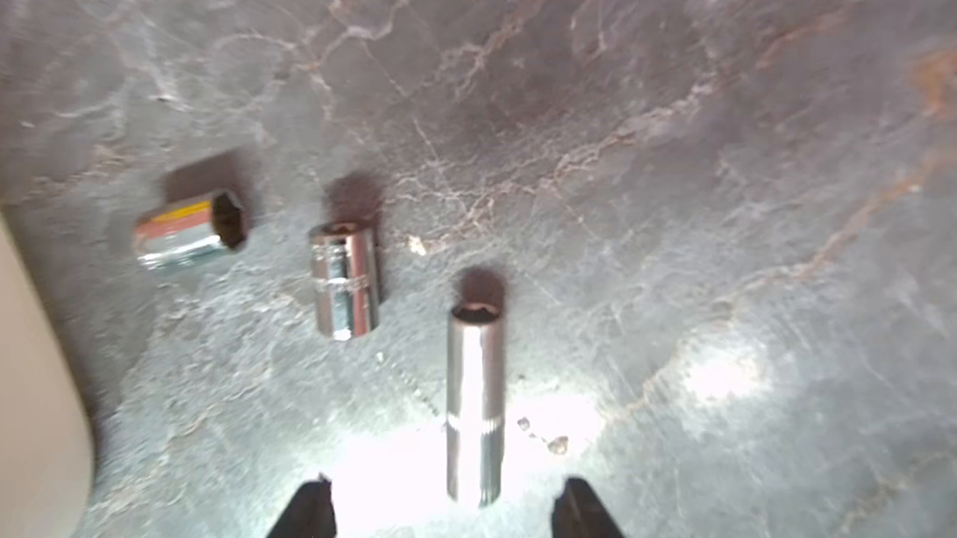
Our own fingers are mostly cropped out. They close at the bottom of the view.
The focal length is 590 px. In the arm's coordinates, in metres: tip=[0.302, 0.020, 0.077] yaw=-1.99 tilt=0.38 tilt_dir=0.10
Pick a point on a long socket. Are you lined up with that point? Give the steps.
Long socket: at (474, 404)
Going straight down, the gripper lands at: (481, 366)
Error right in the image ≈ -0.001 m
Error up in the image ≈ -0.009 m
Image right, in the arm's axes = (cos(yaw), sin(yaw)) = (cos(-1.99), sin(-1.99)) = (-0.407, -0.913)
Image up, in the arm's axes = (-sin(yaw), cos(yaw)) = (0.913, -0.407)
Move = error right × image right + error up × image up = -0.001 × (-0.407, -0.913) + (-0.009) × (0.913, -0.407) = (-0.008, 0.005) m
New position = tip + move = (0.302, 0.020) + (-0.008, 0.005) = (0.294, 0.025) m
Length of the move = √((-0.008)² + 0.005²) = 0.009 m
Lined up (within 0.02 m)? 0.009 < 0.02, so yes
